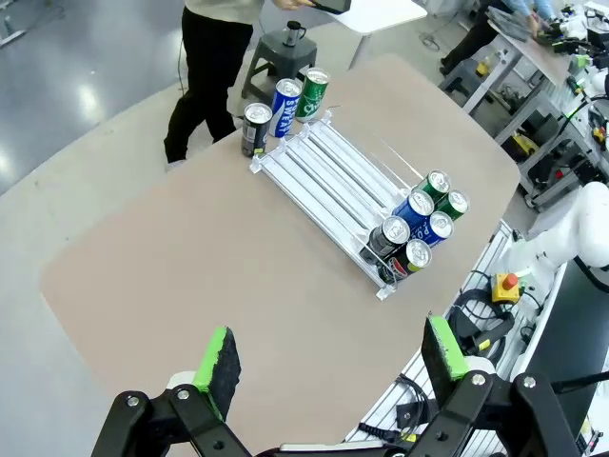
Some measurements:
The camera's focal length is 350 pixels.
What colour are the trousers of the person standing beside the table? Black
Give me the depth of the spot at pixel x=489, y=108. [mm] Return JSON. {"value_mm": 2601}
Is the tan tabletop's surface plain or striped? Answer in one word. Plain
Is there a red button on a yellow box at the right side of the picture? Yes, a yellow box with a red button sits near the white robot arm on the right.
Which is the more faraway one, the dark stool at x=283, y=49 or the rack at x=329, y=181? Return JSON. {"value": "dark stool"}
